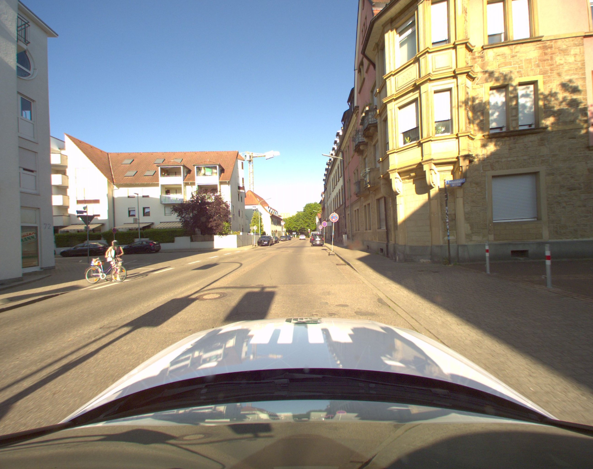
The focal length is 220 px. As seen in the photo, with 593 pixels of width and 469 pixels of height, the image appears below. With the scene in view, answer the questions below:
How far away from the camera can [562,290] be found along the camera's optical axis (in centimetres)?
499

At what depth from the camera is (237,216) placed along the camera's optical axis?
3721 cm

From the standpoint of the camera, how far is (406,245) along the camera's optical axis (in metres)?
9.98

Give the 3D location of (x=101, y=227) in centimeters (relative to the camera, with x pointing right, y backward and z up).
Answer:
(-2730, -3040, 76)

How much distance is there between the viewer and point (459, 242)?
348 inches

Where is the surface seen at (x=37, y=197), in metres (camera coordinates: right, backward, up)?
(-14.30, -12.07, 1.91)

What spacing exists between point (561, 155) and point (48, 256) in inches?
961

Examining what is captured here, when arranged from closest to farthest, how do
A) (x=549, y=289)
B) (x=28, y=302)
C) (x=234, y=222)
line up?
(x=549, y=289) < (x=28, y=302) < (x=234, y=222)

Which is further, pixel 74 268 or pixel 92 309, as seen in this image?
pixel 74 268

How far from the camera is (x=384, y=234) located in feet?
41.1

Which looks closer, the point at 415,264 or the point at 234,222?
the point at 415,264

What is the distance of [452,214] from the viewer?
29.1 feet

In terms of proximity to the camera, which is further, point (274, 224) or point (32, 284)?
point (274, 224)

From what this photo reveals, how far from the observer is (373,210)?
46.8ft

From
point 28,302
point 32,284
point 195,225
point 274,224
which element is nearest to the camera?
point 28,302

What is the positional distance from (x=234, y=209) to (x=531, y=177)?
32.7 m

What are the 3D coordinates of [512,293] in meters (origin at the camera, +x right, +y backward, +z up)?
(4.88, -5.11, -1.36)

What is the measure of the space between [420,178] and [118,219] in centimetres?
3804

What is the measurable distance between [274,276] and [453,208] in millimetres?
7688

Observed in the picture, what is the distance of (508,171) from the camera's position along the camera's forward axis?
28.0 feet

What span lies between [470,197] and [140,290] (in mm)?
13000

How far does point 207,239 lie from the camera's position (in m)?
29.0

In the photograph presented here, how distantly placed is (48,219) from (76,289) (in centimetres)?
698
